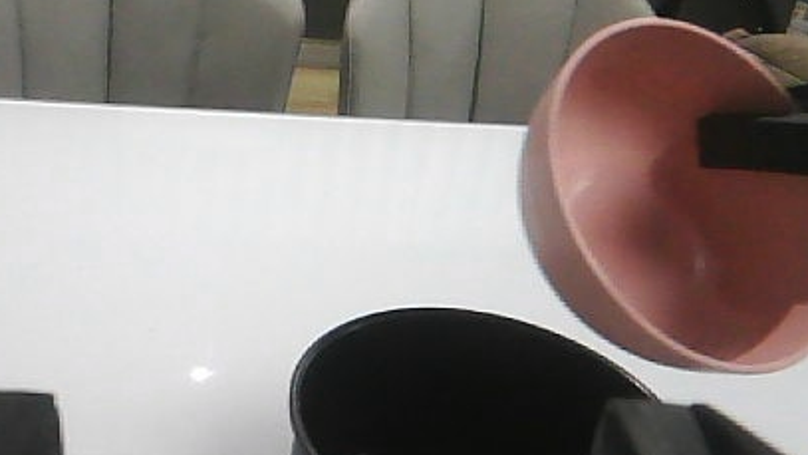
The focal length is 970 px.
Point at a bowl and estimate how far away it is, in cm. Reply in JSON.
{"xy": [705, 269], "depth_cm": 39.3}
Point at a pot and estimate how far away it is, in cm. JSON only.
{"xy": [439, 418], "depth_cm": 49.8}
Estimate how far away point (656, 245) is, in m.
0.40
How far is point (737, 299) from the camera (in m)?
0.38
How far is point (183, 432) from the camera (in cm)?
50.8
